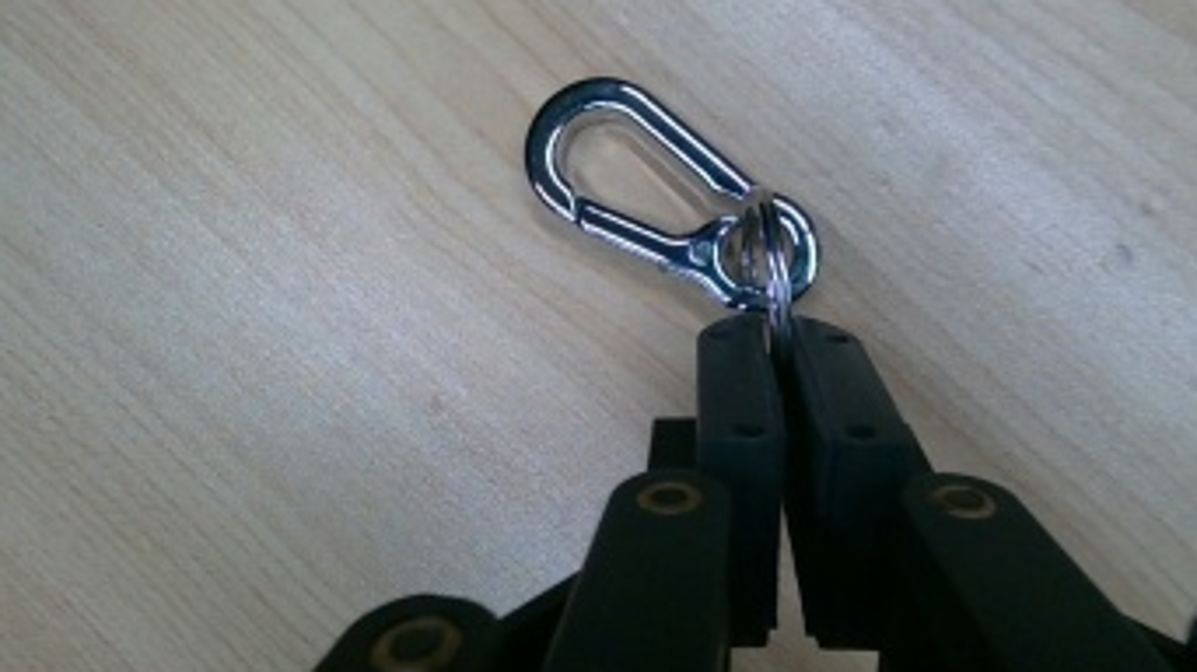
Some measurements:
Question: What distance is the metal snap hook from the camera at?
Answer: 0.108 m.

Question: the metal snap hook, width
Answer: 0.020 m.

